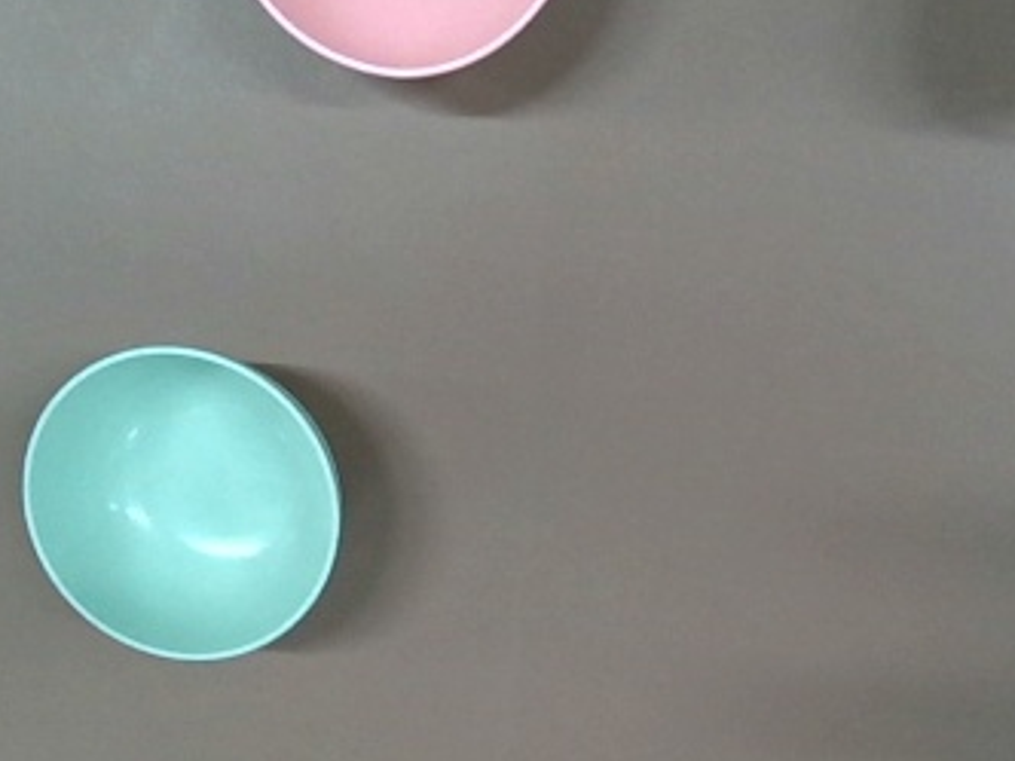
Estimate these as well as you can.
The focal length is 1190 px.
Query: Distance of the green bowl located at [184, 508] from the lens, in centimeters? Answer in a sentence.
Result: Along the camera's viewing axis, the green bowl located at [184, 508] is 54.5 centimeters out.
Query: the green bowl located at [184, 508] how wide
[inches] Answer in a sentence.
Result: The estimated width of the green bowl located at [184, 508] is 5.2 inches.
